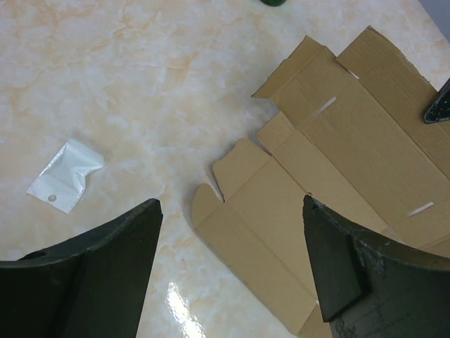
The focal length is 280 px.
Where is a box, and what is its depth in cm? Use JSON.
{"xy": [349, 141], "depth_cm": 34.4}
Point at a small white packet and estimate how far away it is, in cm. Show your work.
Position in the image: (60, 186)
Edges: (47, 202), (87, 147)
Span in the image = √((87 - 47)² + (202 - 147)²) = 68 px
Real span ≈ 7.2 cm
Distance = focal length × real span / span in the image = 280 × 7.2 / 68 = 29.6 cm
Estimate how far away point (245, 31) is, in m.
0.425
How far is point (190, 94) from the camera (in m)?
0.373
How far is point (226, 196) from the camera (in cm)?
35.0
